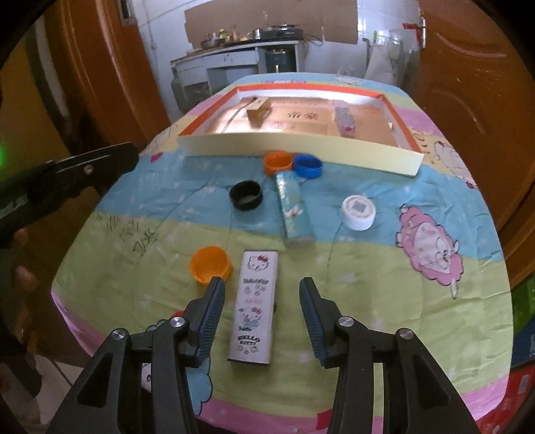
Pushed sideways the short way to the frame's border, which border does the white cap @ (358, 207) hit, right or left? right
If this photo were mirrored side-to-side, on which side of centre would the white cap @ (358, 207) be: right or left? left
